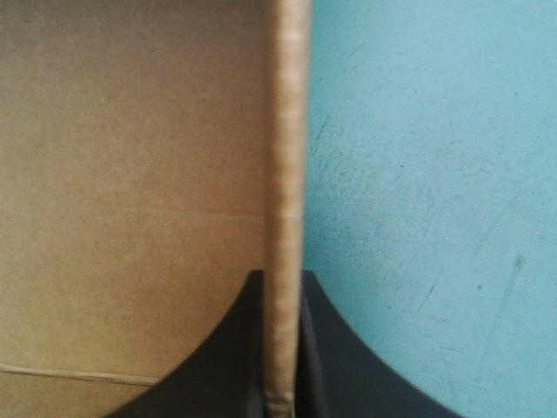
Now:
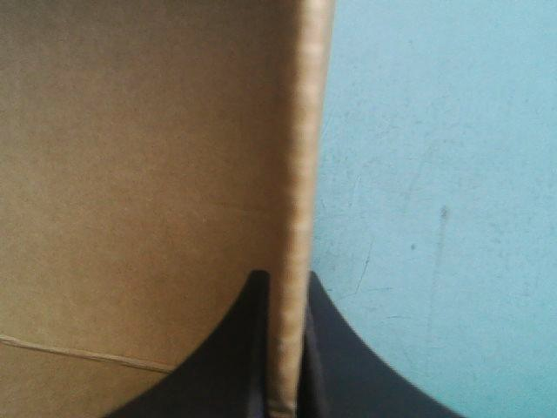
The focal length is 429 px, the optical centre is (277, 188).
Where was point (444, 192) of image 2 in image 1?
[522, 242]
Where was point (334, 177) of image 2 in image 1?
[414, 205]
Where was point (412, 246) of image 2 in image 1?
[479, 286]
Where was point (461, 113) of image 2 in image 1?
[556, 169]
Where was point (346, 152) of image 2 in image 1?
[431, 185]
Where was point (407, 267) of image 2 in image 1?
[470, 305]
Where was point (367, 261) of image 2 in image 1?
[431, 289]
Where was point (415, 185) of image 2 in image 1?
[494, 229]
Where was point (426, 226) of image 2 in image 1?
[497, 270]
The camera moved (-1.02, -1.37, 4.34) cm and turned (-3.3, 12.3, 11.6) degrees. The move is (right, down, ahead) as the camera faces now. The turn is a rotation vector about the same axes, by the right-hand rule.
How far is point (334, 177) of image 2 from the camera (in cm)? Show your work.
Same point in image 1: (414, 205)
Lens distortion: small
Without the rotation = (414, 205) rotated by (3.3, -12.3, -11.6) degrees = (316, 163)
Parallax in x = 316 - 334 = -18 px
Pixels from centre = 316 - 277 = 39 px
Depth = (focal length · move right - pixels from centre · move ahead) / parallax = (429 · (-1.02) - 39 · 4.34) / (-18) = (-437.58 - 169.26) / (-18) = -606.84 / (-18) = 33.7 cm
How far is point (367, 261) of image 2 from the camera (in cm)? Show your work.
Same point in image 1: (431, 289)
Lens distortion: small
Without the rotation = (431, 289) rotated by (3.3, -12.3, -11.6) degrees = (346, 237)
Parallax in y = 237 - 261 = -24 px
Pixels from centre = 237 - 188 = 49 px
Depth = (focal length · move down - pixels from centre · move ahead) / parallax = (429 · (-1.37) - 49 · 4.34) / (-24) = (-587.73 - 212.66) / (-24) = -800.39 / (-24) = 33.3 cm
